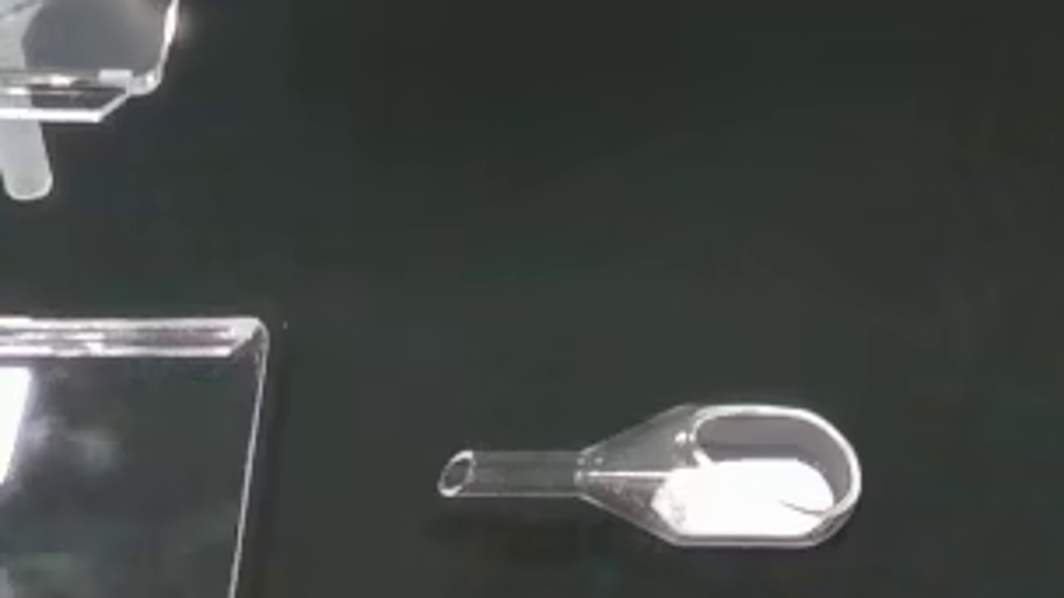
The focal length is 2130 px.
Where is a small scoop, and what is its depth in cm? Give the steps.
Location: (691, 473)
Endpoints: (442, 475), (859, 475)
Apparent size = 859 − 442 = 417 px
Physical size ≈ 10.7 cm
Distance = focal length × physical size ÷ apparent size = 2130 × 10.7 ÷ 417 = 54.7 cm
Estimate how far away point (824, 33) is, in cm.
68.7
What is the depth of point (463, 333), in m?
0.587
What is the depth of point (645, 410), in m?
0.571
